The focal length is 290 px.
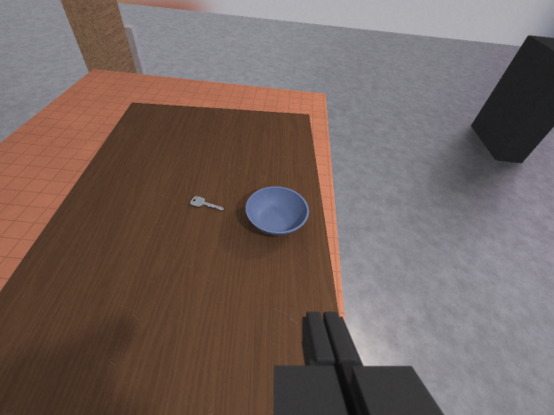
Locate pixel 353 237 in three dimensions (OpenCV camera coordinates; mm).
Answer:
(409, 161, 1558)

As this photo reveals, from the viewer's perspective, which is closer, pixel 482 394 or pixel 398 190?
pixel 482 394

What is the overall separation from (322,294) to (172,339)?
174 mm

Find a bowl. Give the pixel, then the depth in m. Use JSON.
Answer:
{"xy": [277, 210], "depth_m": 0.432}

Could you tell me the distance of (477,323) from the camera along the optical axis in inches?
50.45

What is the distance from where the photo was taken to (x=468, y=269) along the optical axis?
57.91 inches

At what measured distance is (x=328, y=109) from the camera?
2.486 meters

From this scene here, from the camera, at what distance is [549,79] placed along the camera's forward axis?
1764mm

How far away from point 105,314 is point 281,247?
216 mm

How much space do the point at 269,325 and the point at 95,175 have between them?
1.182 feet

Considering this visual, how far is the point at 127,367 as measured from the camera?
11.19 inches

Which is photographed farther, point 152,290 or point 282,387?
point 152,290

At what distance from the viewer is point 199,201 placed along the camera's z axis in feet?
1.421

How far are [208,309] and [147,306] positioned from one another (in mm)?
67

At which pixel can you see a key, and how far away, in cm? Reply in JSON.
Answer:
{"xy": [201, 202], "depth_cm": 43.2}

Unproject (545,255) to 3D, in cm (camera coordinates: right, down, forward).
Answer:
(145.7, 25.9, 157.0)

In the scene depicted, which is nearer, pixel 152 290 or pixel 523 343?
pixel 152 290

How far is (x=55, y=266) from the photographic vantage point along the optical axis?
350 millimetres

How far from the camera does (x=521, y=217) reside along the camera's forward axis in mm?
1754
